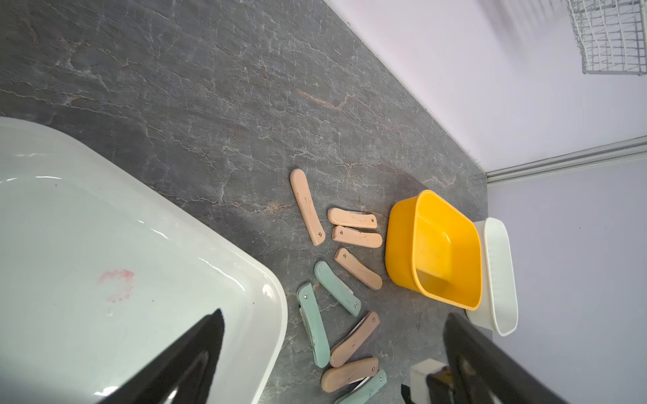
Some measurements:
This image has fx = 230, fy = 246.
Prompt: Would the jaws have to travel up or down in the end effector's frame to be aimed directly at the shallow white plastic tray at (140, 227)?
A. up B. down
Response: B

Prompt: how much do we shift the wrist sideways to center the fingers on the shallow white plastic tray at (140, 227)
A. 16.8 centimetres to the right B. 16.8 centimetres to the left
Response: B

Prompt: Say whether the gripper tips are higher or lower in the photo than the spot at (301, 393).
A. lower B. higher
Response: B

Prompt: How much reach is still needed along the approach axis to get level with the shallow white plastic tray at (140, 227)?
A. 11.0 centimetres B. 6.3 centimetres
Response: A

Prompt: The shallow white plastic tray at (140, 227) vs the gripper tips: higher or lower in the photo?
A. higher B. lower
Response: A

